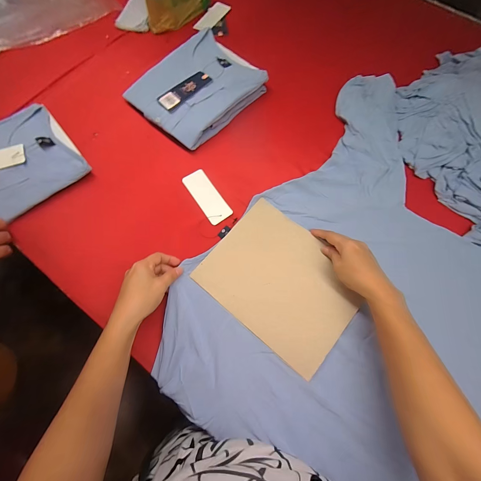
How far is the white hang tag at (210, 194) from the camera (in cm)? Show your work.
Edges: (191, 173), (223, 220)
Actual size ≈ 11.3 cm
Size in the image = √((223 − 191)² + (220 − 173)²) = 57 px
Focal length ≈ 230 px
Depth = focal length × actual size / size in the image = 230 × 11.3 / 57 = 45.6 cm
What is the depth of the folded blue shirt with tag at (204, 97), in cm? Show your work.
Edges: (179, 142), (263, 70)
Actual size ≈ 25.2 cm
Size in the image = √((263 − 179)² + (142 − 70)²) = 111 px
Depth = focal length × actual size / size in the image = 230 × 25.2 / 111 = 52.2 cm
